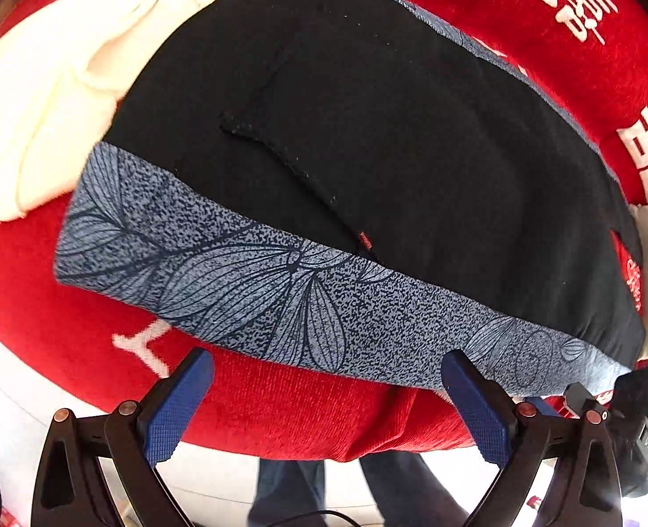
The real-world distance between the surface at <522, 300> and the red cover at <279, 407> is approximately 0.16m.
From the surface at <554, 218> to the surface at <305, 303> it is 0.20m.
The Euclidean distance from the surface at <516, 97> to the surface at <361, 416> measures 0.31m.
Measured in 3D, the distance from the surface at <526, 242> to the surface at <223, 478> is 0.88m.
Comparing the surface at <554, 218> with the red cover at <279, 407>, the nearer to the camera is the red cover at <279, 407>.
